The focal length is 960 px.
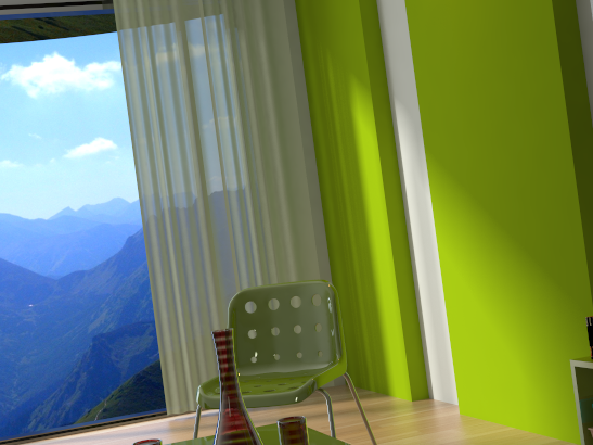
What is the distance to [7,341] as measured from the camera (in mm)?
11133

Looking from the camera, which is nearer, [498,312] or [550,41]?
[550,41]

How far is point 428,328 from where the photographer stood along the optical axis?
500 cm

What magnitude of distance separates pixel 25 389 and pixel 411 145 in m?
7.65

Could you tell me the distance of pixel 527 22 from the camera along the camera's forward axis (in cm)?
373

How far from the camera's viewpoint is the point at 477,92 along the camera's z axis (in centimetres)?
412

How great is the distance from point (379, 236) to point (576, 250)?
167cm

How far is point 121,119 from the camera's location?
1152cm

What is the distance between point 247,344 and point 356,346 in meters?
2.01

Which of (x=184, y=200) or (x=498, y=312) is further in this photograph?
(x=184, y=200)

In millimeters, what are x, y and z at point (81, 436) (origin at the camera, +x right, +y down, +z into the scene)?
(-1176, 1174, 5194)

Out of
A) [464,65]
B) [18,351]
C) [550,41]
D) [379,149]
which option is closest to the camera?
[550,41]

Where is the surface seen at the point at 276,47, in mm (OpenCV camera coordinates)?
(-118, -1040, 5737)

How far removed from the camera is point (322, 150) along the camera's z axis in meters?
5.79

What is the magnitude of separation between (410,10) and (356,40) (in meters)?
0.63

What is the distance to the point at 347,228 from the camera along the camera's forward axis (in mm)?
5578

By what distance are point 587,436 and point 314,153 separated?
9.57 ft

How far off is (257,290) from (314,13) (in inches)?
94.6

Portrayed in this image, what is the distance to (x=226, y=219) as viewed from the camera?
555 cm

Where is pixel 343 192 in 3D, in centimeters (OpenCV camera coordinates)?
(27, -17, 558)

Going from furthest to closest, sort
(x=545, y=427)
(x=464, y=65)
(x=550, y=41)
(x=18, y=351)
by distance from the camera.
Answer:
1. (x=18, y=351)
2. (x=464, y=65)
3. (x=545, y=427)
4. (x=550, y=41)

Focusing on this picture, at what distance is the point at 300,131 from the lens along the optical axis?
589cm

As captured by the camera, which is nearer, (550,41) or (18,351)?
(550,41)
